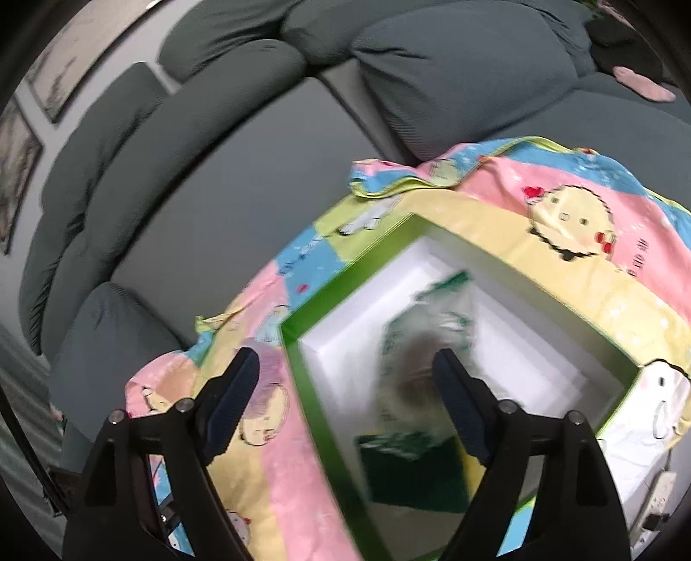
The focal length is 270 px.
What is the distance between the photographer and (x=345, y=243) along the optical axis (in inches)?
18.97

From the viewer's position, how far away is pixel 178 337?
63.6cm

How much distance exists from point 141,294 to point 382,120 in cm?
78.8

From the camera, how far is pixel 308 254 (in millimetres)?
543

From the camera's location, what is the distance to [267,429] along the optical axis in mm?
306

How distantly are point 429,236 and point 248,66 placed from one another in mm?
543

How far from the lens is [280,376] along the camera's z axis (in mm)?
356

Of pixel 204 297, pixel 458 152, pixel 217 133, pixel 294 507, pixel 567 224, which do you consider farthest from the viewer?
pixel 204 297

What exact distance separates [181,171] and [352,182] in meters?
0.401

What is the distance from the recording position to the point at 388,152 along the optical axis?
1.949 feet

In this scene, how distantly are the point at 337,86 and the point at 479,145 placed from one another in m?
0.369

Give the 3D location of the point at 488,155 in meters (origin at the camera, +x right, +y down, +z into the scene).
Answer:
(0.236, -0.211, 0.363)

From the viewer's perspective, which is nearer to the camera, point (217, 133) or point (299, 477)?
point (299, 477)

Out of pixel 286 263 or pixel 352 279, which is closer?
pixel 352 279

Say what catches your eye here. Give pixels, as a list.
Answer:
- white power strip [659, 501]
- dark green sponge [415, 475]

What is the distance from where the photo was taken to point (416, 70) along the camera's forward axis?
1.209 ft

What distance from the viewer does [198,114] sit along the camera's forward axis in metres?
0.429

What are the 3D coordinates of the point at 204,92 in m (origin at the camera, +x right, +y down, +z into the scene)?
(-0.320, -0.423, 0.415)
